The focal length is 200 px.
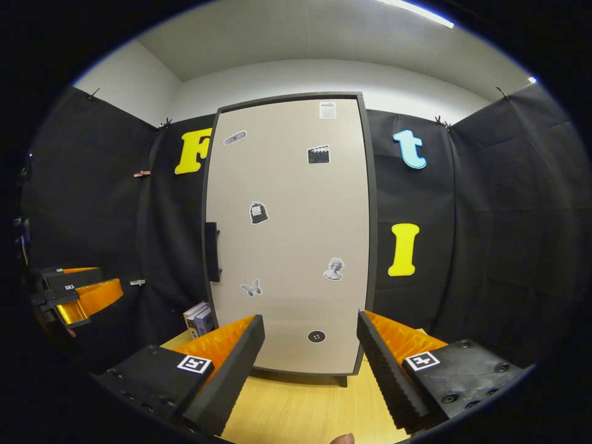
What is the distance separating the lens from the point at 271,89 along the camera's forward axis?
3.709 ft

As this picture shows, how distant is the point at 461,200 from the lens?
792 mm

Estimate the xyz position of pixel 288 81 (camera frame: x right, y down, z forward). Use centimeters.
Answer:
(-7.8, -122.5, 115.5)

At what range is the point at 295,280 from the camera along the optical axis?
0.391 meters

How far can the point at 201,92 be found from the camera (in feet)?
3.238

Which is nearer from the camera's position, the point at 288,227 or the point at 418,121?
the point at 288,227

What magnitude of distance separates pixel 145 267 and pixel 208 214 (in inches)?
34.32

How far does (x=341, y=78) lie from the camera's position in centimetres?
105.2

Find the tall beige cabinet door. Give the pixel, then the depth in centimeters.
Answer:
(290, 234), 39.5 centimeters

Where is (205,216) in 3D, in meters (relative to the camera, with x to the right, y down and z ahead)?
(-0.213, -0.015, 0.433)

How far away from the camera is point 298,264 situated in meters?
0.390

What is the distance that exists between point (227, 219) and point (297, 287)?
0.736 ft

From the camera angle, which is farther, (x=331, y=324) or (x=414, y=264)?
(x=414, y=264)

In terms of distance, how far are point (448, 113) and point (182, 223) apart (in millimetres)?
1928

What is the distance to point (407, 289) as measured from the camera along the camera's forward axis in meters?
0.878

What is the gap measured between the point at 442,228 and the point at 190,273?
4.539ft

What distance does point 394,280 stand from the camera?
2.934 feet

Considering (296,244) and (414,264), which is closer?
(296,244)

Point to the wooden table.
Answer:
(305, 413)
